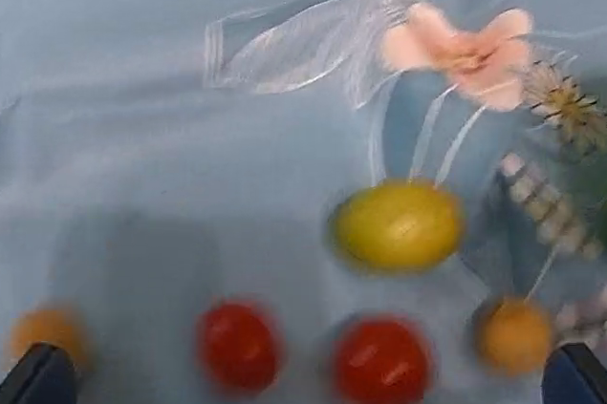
Does moving the yellow fruit at (x=403, y=223) to the image centre require increasing its x-coordinate? -> no
Would someone who claims the yellow fruit at (x=403, y=223) lies left of the image centre be mistaken? -> yes
